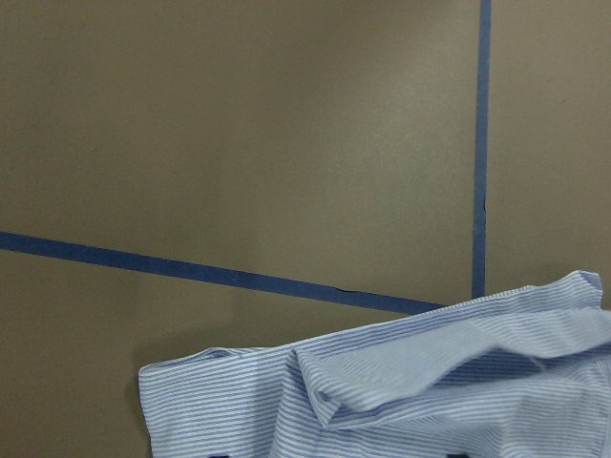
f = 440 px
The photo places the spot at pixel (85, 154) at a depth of 0.27 m.
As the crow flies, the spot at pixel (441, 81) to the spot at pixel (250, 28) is 0.15 m.
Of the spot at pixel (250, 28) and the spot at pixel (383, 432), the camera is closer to the spot at pixel (383, 432).
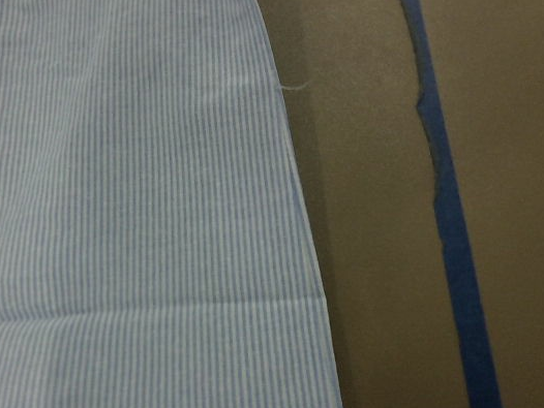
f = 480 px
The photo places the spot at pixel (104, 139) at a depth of 0.20 m.
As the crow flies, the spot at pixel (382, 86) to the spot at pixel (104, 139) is 0.12 m.
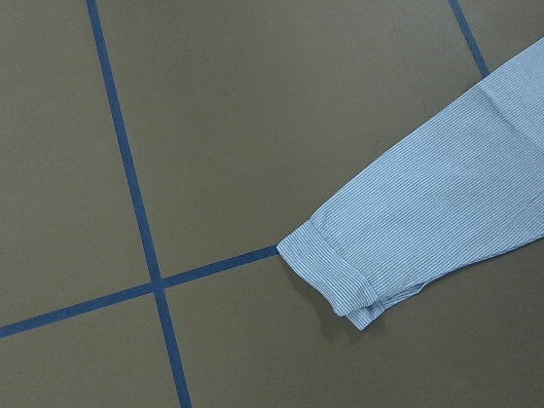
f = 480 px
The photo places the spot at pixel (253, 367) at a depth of 0.45 m.
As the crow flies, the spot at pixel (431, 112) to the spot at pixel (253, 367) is 0.32 m.
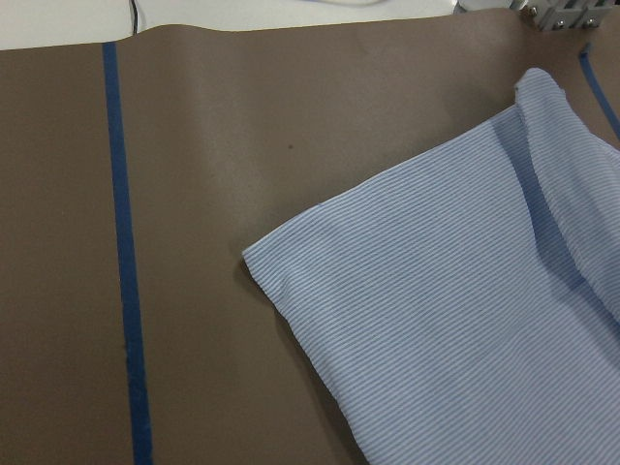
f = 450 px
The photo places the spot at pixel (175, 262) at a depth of 0.28 m.
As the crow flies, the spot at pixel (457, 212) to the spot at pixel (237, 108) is 0.18 m.
